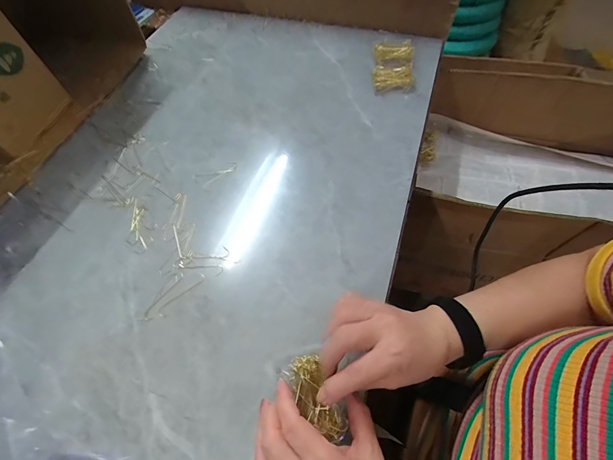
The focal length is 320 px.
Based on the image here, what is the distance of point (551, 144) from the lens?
781 mm

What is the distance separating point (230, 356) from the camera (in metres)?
0.342

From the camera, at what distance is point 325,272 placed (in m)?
0.387

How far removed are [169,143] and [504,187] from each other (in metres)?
0.682

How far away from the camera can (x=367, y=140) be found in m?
0.515

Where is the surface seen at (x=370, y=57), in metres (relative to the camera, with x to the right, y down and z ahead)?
(0.127, -0.339, 0.630)

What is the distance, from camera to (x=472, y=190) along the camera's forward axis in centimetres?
71.1

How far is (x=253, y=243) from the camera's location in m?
0.410

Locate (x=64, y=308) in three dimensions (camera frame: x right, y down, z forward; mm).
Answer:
(-287, 94, 379)

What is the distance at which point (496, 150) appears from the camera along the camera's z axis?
0.808 meters

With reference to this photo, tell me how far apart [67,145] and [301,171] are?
0.397m

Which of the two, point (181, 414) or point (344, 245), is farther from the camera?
point (344, 245)

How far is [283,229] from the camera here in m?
0.423

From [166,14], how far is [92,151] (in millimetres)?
535

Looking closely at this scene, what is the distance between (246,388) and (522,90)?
0.837 meters

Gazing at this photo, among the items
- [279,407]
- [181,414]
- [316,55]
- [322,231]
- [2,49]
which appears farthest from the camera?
[316,55]

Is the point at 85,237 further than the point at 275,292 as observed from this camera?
Yes

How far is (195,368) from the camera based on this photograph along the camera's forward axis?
0.337 metres

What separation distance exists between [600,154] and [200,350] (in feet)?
3.157

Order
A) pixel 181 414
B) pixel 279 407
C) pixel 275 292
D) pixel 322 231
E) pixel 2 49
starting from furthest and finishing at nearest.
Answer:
pixel 2 49 > pixel 322 231 > pixel 275 292 > pixel 181 414 > pixel 279 407

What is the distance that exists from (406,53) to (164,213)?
52.6 centimetres

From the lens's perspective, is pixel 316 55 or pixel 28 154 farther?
pixel 316 55

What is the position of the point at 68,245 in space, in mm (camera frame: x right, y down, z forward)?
(-318, 20, 427)
